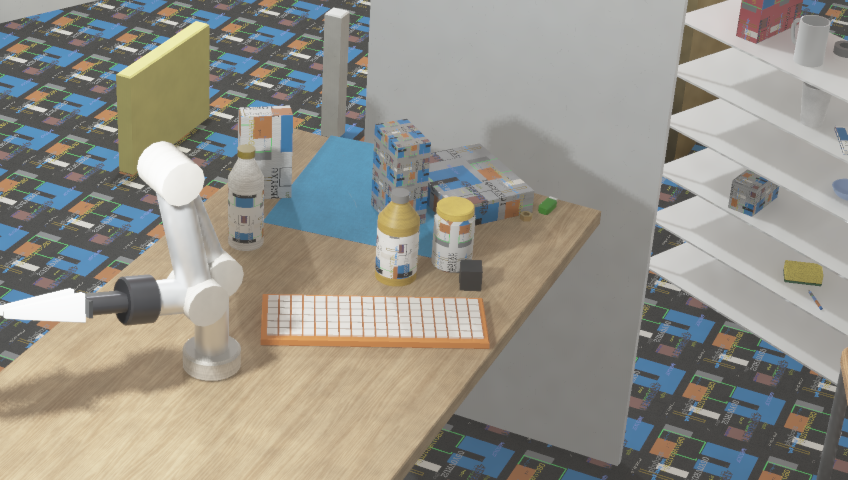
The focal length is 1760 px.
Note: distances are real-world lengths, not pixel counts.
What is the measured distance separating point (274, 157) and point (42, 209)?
5.710 feet

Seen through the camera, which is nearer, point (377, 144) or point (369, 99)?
point (377, 144)

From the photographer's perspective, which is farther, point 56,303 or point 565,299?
point 565,299

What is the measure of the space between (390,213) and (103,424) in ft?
1.98

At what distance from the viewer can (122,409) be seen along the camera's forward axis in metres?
2.58

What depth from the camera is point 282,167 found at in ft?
10.20

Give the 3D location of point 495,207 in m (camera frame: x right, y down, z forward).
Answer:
(0.126, -0.057, 3.101)

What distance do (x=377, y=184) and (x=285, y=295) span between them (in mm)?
348

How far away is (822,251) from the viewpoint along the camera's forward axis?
4154 millimetres

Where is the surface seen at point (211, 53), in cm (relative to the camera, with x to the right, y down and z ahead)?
(-67.0, -58.8, 555.5)

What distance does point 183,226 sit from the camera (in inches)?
97.89

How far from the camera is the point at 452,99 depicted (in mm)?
3615

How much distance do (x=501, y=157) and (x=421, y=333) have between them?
0.93 m

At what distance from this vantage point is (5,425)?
99.71 inches

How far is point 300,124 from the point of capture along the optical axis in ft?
16.97

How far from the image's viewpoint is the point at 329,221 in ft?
10.11

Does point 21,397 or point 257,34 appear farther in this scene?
point 257,34
